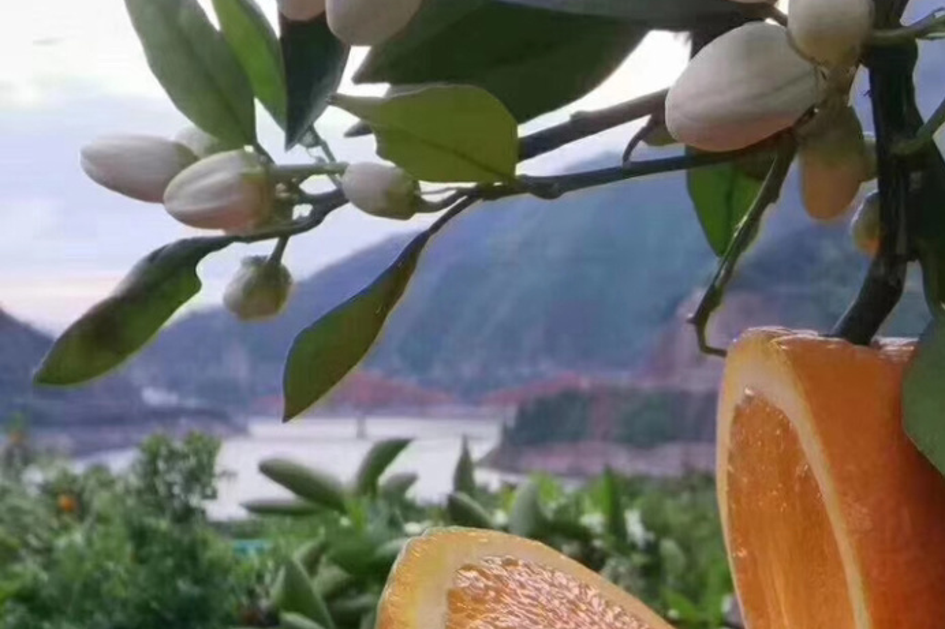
depth of the twig located at x=740, y=244 Estimated at 29.7 cm.
Can you estimate how wide the twig located at x=740, y=244 actually is? About 0.2 cm.
